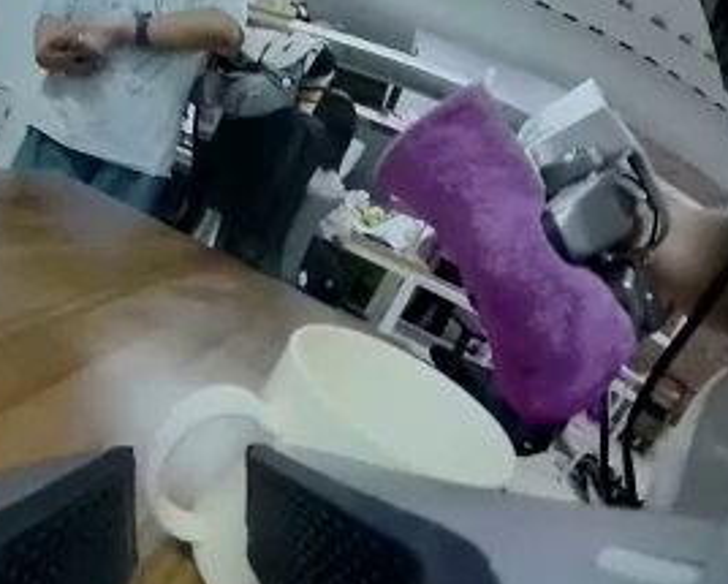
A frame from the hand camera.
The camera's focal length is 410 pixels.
* **farther object (point [107, 253] | point [14, 392]):** point [107, 253]
* **farther object (point [199, 349] | point [370, 88]):** point [370, 88]
* **farther object (point [395, 47] | point [221, 384]):** point [395, 47]
